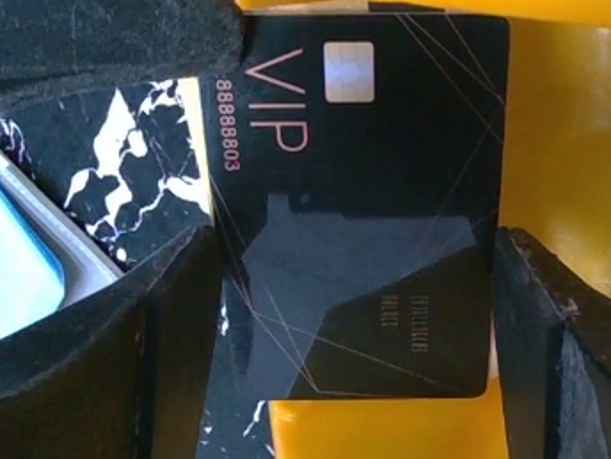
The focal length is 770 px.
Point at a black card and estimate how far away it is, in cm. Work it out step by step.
Position in the image: (356, 112)
Endpoints: (215, 205), (498, 205)
Apparent size = 498 - 215 = 283 px
Physical size: about 5.1 cm
Depth = focal length * physical size / apparent size = 770 * 5.1 / 283 = 13.9 cm
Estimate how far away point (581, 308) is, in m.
0.099
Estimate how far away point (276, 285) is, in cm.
14.5
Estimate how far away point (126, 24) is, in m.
0.111
